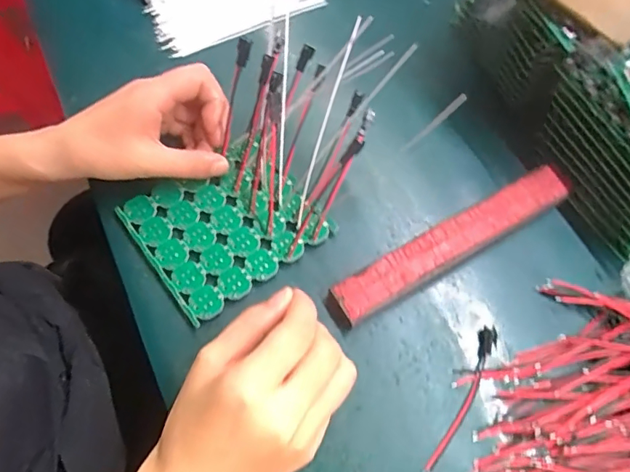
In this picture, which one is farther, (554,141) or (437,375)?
(554,141)

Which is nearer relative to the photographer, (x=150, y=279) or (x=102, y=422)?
(x=150, y=279)

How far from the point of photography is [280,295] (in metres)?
0.284

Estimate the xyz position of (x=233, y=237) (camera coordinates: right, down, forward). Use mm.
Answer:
(-58, 1, 350)

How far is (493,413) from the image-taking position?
30.6cm

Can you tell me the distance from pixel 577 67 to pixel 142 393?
1.525 ft

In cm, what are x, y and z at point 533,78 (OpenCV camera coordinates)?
(17.4, -12.5, 38.8)

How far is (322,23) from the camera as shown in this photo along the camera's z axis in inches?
21.51

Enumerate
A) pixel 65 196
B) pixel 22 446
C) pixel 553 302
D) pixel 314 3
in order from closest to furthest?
pixel 22 446 → pixel 553 302 → pixel 314 3 → pixel 65 196

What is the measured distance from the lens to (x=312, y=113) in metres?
0.363

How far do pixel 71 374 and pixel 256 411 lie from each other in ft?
0.764

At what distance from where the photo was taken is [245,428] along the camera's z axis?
235mm

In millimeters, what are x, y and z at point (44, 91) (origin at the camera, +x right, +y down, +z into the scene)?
(-577, -310, 1066)

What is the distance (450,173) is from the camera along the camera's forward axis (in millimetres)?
393

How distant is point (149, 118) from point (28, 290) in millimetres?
210

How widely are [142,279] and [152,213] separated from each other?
0.158 ft

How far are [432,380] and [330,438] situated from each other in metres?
0.076

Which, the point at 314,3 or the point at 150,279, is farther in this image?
the point at 314,3

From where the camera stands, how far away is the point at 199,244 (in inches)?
13.70

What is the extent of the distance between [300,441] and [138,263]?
17.6 cm

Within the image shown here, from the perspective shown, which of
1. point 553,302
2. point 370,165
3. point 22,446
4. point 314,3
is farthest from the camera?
point 314,3

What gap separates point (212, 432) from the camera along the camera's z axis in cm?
24.0

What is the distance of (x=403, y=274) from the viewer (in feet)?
1.084
